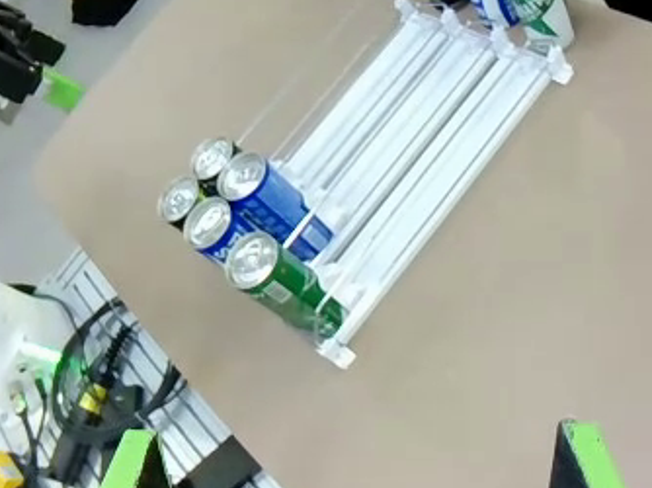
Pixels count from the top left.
Prompt: Would you mind estimating how wide the green can at (264,270) is in meters? Return JSON.
Response: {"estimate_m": 0.048}

Prompt: For this image, determine the depth of the green can at (264,270). I need it in meters. Return JSON.
Response: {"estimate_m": 0.572}

